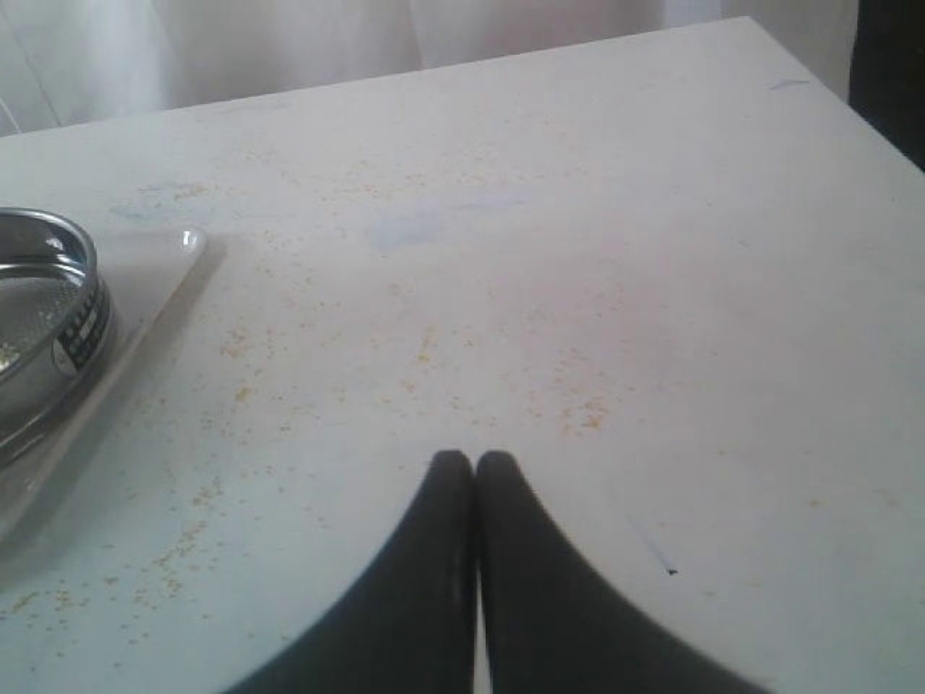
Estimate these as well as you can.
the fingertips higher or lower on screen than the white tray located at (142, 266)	lower
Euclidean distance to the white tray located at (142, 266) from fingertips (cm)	41
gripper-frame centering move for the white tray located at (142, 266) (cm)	21 left, then 6 down
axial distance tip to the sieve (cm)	19
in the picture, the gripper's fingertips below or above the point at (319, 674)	above
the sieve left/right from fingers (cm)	18 left
